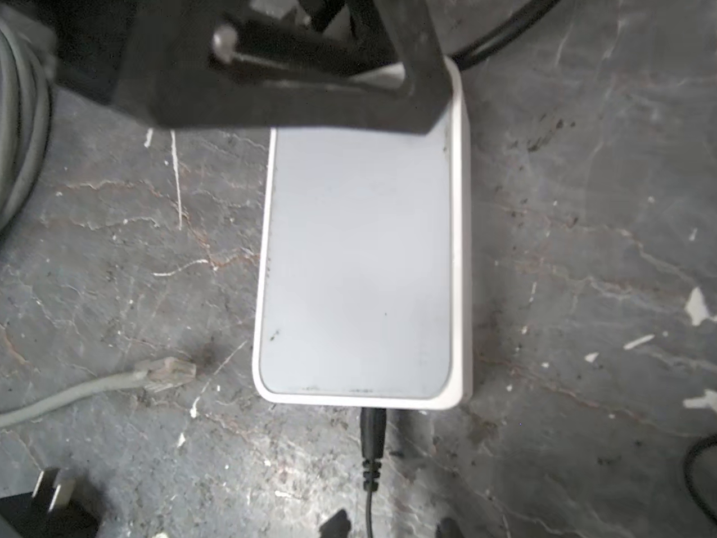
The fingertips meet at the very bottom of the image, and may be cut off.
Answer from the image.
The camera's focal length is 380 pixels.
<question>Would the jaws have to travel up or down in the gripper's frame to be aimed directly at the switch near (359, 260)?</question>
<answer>up</answer>
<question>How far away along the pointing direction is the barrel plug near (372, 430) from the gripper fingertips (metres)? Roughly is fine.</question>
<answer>0.03</answer>
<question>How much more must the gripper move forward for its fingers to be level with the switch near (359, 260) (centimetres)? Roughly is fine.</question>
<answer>5</answer>
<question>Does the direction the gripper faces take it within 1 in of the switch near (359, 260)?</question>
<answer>No.</answer>
